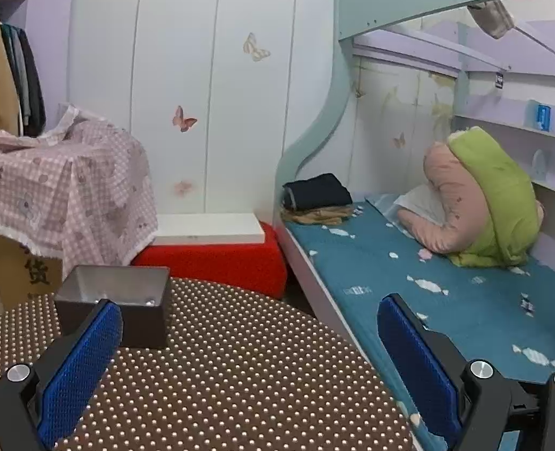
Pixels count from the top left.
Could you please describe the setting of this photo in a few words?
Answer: A bedroom with a bed
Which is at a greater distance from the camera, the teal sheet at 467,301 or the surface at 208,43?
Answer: The surface at 208,43
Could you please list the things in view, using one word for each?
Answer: Box, tablecloth, bed, bedding, clothes, wall, shelf, gripper
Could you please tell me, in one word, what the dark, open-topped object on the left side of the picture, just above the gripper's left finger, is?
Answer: Box
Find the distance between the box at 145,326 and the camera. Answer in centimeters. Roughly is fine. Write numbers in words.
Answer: Thirty-seven centimetres
